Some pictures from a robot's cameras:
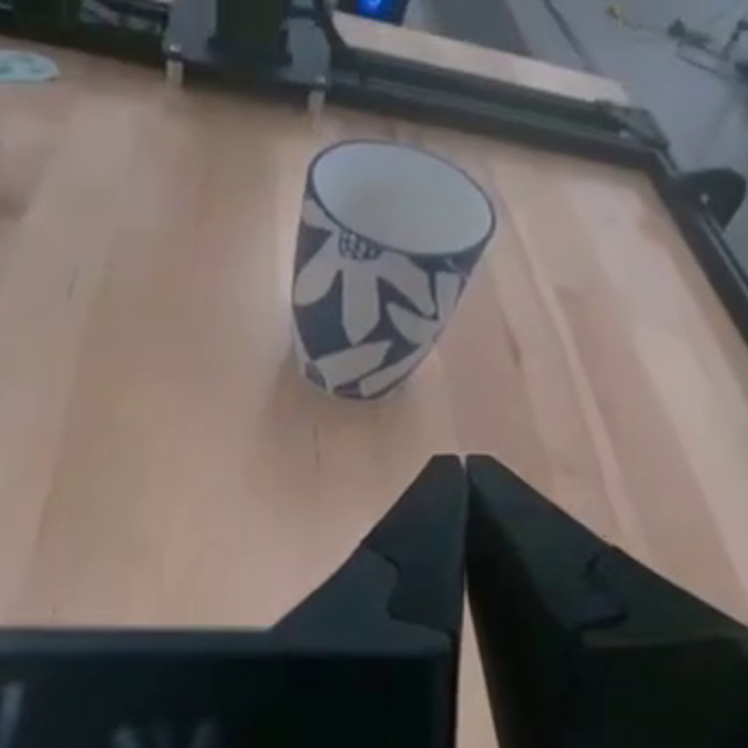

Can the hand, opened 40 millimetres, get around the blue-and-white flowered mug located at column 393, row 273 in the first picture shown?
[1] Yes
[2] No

[2] No

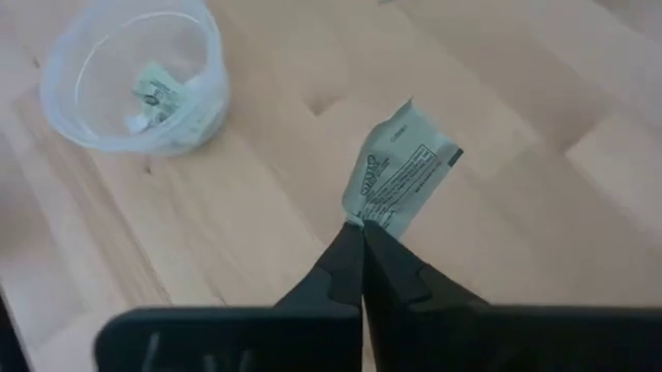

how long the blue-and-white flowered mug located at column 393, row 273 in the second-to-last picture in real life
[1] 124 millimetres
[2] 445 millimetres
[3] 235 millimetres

[1] 124 millimetres

